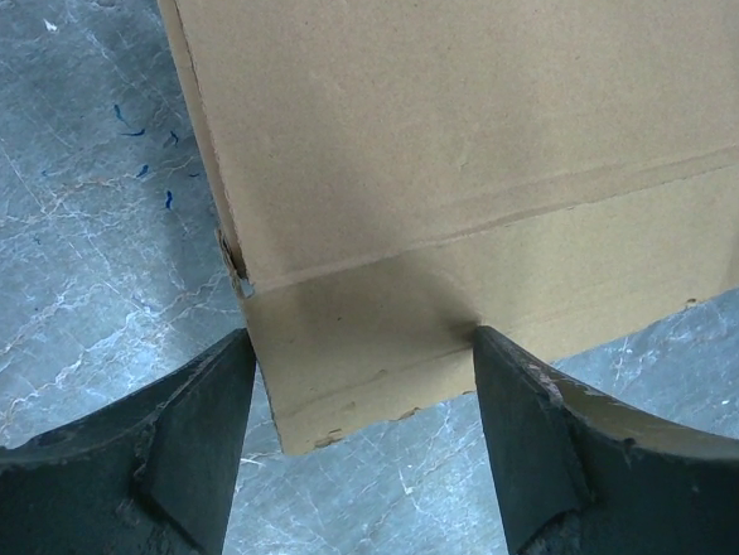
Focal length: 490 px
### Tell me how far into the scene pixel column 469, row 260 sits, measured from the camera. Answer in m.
0.142

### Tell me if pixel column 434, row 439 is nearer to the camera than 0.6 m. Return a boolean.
True

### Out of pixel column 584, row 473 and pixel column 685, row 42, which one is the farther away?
pixel column 685, row 42

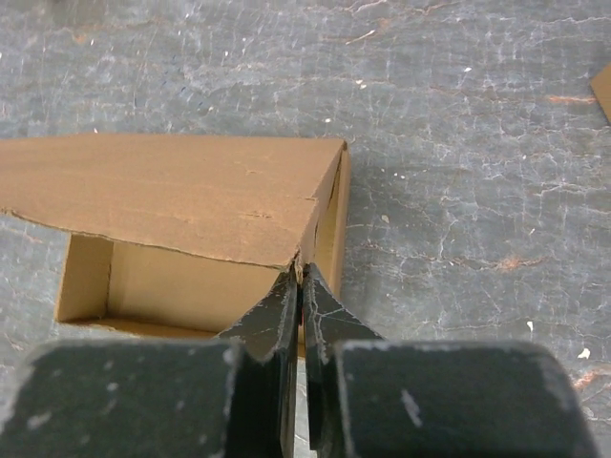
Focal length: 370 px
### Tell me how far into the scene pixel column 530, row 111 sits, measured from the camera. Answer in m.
0.362

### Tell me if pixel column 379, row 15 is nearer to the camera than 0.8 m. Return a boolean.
True

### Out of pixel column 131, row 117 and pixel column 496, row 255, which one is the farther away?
pixel column 131, row 117

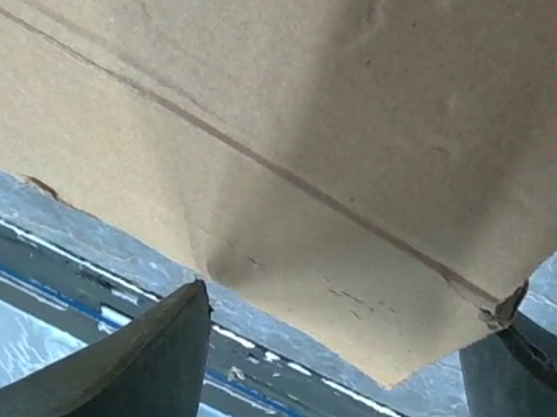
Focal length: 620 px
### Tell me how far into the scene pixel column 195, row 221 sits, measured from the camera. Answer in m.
0.131

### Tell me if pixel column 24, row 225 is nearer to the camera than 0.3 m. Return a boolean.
False

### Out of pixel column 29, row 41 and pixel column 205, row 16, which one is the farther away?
pixel column 29, row 41

